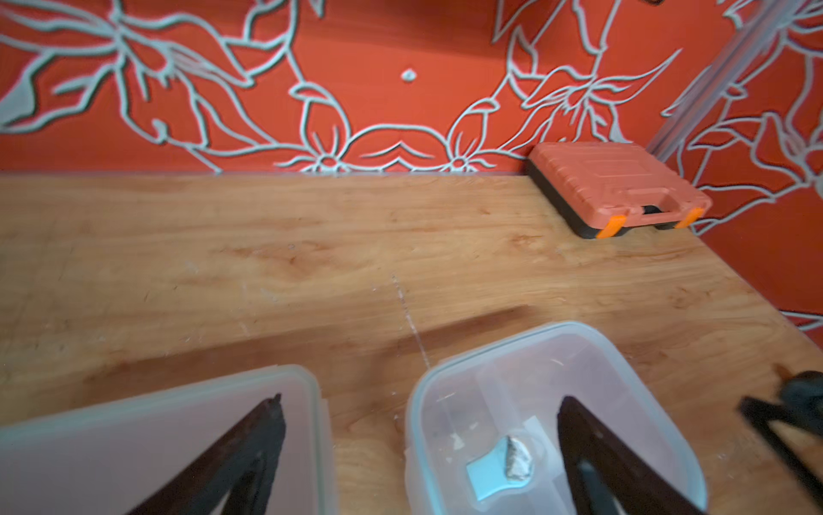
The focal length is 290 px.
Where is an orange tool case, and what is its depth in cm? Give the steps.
Location: (613, 190)
Edge pixels: (541, 190), (699, 190)
Span in pixels = 699 - 541 = 158 px
True span ≈ 27.3 cm
Distance from the camera = focal length × true span / span in pixels = 290 × 27.3 / 158 = 50.1 cm
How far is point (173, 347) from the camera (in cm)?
25.7
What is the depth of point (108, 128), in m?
0.361
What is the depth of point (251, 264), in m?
0.324
